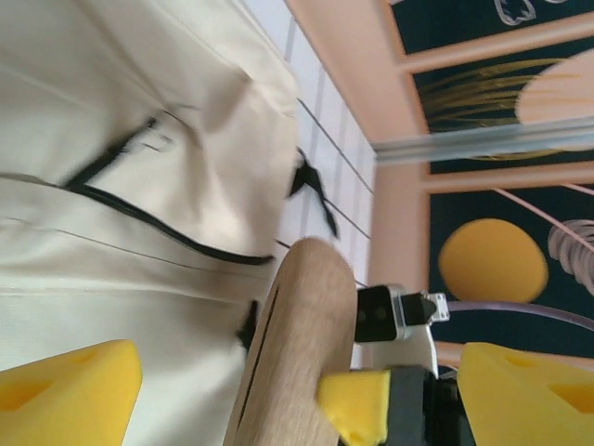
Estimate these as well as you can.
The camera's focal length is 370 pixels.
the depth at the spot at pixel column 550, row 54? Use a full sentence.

From where the picture was taken, the spot at pixel column 550, row 54 is about 545 millimetres away.

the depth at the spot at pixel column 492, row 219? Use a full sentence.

From where the picture was taken, the spot at pixel column 492, row 219 is about 726 millimetres away.

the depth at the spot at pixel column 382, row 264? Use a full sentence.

From where the picture was taken, the spot at pixel column 382, row 264 is about 790 millimetres away.

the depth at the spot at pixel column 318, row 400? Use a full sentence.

From where the picture was taken, the spot at pixel column 318, row 400 is about 180 millimetres away.

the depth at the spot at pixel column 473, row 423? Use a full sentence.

From where the picture was taken, the spot at pixel column 473, row 423 is about 88 millimetres away.

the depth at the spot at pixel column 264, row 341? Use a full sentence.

From where the picture was taken, the spot at pixel column 264, row 341 is about 189 millimetres away.

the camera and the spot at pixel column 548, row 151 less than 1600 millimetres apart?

yep

